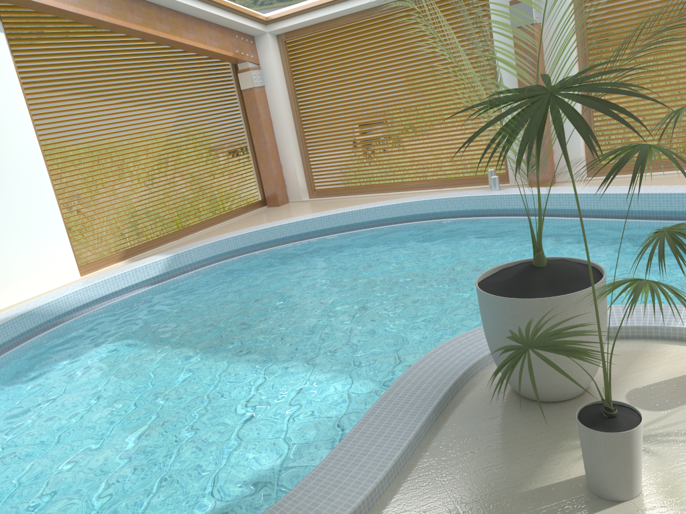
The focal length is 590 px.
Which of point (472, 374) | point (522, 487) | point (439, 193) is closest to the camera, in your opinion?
point (522, 487)

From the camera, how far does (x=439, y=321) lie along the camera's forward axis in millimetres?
5137

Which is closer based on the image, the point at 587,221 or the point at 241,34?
the point at 587,221

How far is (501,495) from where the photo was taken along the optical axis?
2534 millimetres

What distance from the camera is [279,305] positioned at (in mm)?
6361

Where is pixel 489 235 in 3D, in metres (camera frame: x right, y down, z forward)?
(1.84, -0.27, 7.47)

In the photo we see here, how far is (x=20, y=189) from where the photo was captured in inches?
297

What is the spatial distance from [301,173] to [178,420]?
293 inches

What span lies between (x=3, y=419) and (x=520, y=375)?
4409 mm

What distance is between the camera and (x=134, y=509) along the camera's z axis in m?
3.35

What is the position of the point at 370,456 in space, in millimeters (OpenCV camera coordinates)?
(133, 955, 2847)

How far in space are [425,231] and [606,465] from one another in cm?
605

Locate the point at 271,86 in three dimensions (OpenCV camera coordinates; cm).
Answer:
(-129, -310, 1075)

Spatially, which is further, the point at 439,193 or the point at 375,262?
the point at 439,193

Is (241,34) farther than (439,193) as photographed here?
Yes

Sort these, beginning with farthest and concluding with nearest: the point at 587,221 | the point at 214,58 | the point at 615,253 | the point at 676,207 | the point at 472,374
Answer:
the point at 214,58 > the point at 587,221 > the point at 676,207 > the point at 615,253 > the point at 472,374

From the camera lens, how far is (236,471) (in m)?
3.53

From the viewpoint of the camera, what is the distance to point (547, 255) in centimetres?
631

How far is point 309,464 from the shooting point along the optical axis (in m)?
3.46

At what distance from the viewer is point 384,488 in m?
2.69

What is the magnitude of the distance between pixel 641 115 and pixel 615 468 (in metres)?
7.05

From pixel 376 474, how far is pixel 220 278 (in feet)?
18.2

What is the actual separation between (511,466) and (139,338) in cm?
452
